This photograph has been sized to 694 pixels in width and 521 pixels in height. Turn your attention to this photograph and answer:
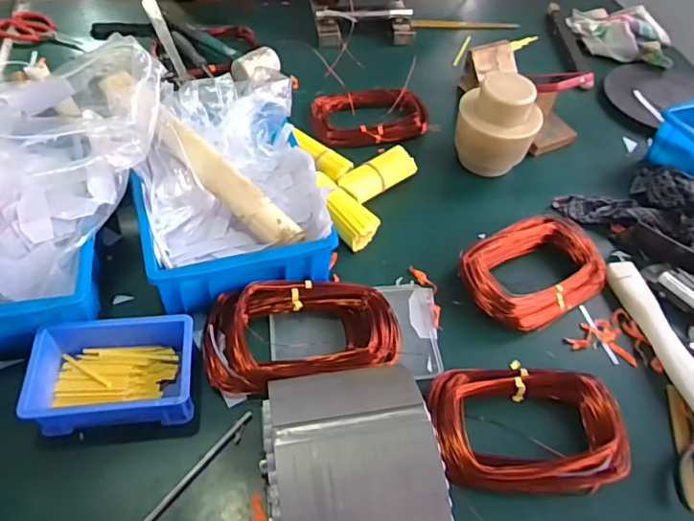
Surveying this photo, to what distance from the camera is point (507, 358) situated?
2.021 ft

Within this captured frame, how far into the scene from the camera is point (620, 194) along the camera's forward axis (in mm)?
807

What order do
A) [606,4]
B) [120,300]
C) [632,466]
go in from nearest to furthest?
[632,466] → [120,300] → [606,4]

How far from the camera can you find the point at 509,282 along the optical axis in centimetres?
68.0

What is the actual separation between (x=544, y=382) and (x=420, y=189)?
0.319m

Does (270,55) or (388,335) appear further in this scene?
(270,55)

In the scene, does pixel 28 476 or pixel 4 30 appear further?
pixel 4 30

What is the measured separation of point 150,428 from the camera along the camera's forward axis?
53.5cm

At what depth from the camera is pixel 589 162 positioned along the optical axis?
880 millimetres

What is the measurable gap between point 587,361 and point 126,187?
0.560 meters

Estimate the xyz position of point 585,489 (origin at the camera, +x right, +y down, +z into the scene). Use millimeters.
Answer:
(236, 228, 538)

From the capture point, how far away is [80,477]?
0.502 metres

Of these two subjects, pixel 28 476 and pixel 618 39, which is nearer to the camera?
pixel 28 476

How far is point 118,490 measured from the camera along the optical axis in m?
0.496

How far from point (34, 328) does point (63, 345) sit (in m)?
0.033

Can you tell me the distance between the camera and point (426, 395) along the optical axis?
574 mm

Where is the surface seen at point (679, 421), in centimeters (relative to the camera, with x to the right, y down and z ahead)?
(35.6, 17.3, 58.1)

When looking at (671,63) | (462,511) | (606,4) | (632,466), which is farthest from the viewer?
(606,4)

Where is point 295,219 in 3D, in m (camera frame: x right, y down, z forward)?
(-0.058, -0.046, 0.613)

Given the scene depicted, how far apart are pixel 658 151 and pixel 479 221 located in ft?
1.114

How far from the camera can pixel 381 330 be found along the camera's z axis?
58.9 cm

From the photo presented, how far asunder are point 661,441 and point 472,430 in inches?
7.87

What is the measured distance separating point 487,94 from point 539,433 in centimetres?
43.8
